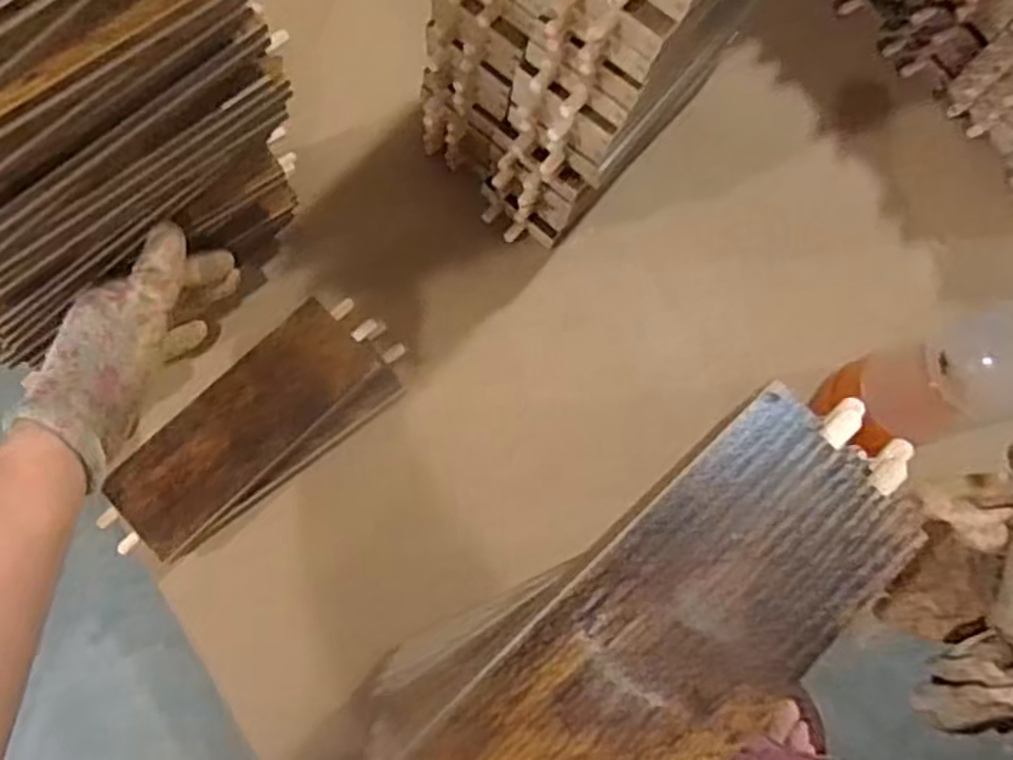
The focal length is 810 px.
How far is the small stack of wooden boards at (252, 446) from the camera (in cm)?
51.4
